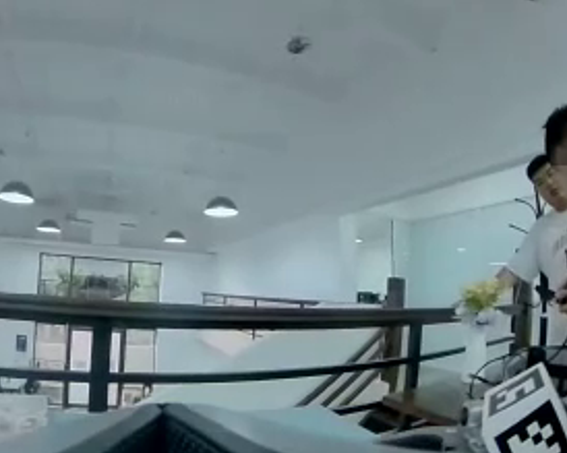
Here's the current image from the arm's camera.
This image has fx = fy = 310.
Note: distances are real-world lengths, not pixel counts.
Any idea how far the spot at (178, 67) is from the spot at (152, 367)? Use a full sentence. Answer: The actual distance between the spot at (178, 67) and the spot at (152, 367) is close to 6.65m.
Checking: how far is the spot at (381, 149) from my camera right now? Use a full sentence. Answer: The spot at (381, 149) appears at a camera distance of 4.32m.
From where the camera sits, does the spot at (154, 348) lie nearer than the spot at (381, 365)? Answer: No
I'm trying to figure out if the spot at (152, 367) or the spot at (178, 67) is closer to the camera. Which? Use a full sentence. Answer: The spot at (152, 367) and the spot at (178, 67) differ in depth, and the closer of them is the spot at (178, 67).
